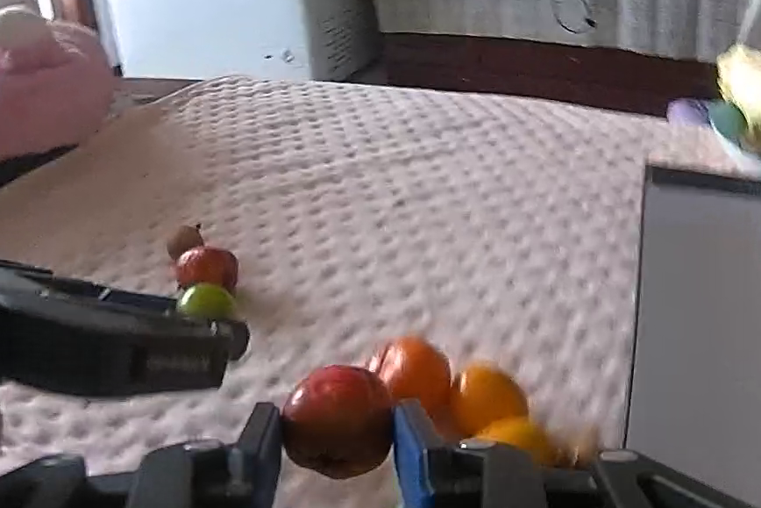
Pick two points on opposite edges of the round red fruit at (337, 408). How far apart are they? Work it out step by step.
Actual size ≈ 2.5 cm
Opposite edges: (332, 478), (341, 365)
Size in pixels = √((341 − 332)² + (478 − 365)²) = 113 px
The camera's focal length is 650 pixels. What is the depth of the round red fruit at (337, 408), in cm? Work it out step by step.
Depth = focal length × actual size / size in pixels = 650 × 2.5 / 113 = 14.4 cm
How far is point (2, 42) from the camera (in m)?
0.523
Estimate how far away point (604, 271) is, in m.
0.358
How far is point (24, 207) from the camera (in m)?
0.512
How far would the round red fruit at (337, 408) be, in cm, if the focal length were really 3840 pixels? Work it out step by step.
Depth = focal length × actual size / size in pixels = 3840 × 2.5 / 113 = 85.0 cm
